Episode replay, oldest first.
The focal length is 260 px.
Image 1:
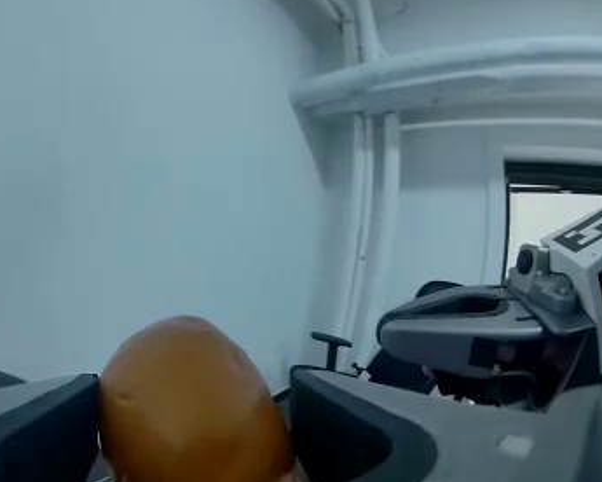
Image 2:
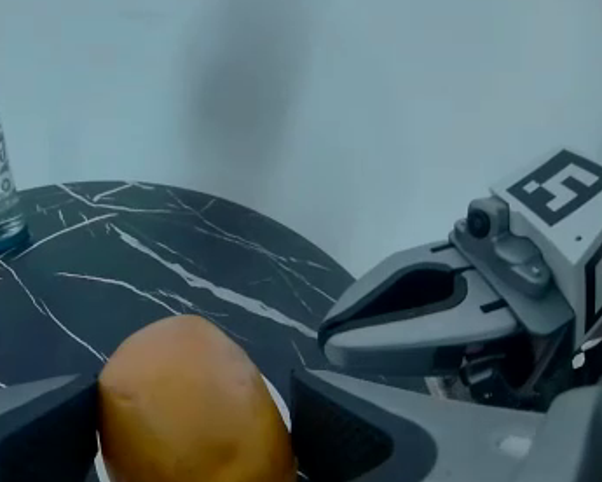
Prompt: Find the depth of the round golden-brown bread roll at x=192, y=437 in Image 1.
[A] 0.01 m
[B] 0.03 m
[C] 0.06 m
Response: C

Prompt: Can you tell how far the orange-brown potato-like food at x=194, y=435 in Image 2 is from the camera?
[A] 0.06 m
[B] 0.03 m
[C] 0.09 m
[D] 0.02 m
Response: A

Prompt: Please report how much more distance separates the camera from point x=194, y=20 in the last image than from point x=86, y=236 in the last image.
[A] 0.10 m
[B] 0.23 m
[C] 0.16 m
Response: A

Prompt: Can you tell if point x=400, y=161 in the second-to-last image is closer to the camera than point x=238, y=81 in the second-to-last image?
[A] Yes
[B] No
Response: B

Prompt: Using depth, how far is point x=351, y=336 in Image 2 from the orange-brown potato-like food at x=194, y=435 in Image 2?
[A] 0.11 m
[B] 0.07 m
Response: A

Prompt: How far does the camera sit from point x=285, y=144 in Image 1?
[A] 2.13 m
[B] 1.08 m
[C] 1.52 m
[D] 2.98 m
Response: C

